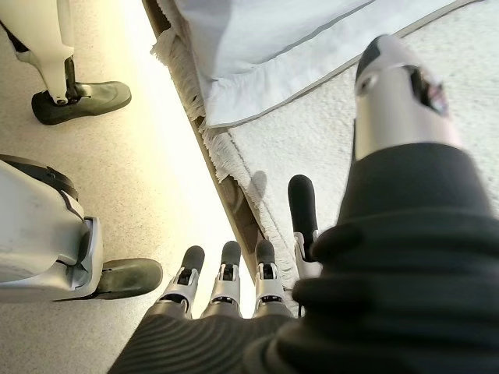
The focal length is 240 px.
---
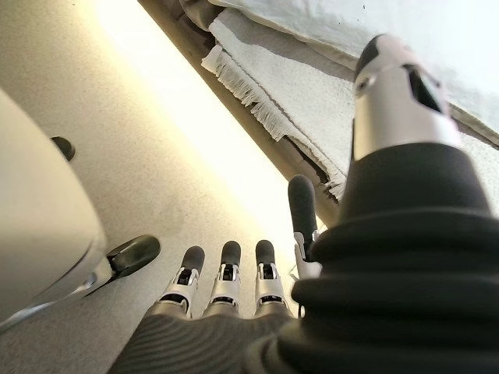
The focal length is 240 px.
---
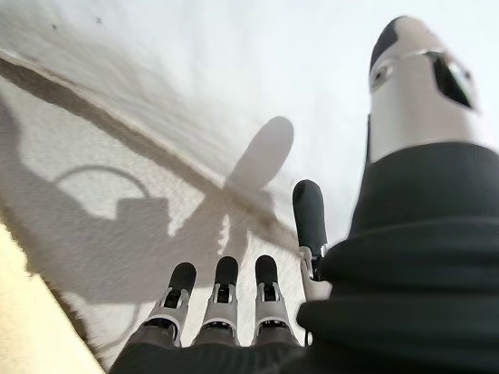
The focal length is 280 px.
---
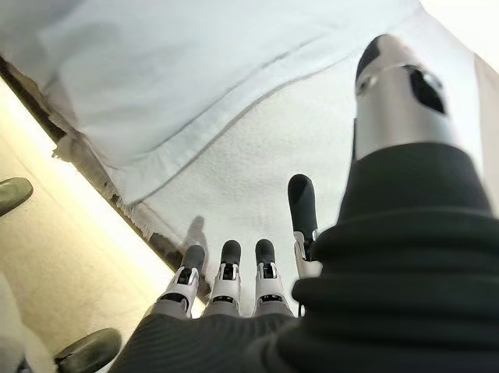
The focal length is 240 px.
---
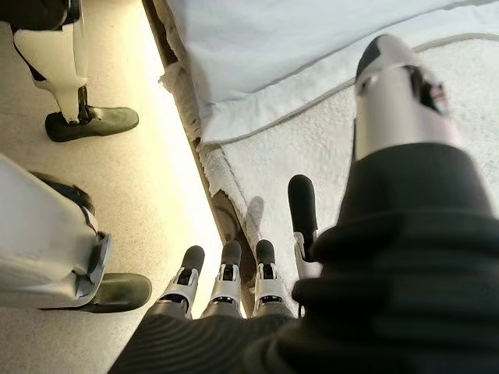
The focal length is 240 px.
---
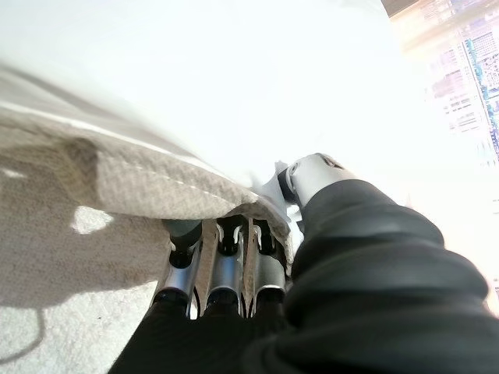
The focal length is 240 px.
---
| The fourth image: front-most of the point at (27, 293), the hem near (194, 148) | The hem near (194, 148) |
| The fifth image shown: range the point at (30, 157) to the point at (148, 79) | 13 inches |
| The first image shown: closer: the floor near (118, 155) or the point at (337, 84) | The point at (337, 84) |
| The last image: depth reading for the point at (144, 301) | 6 inches |
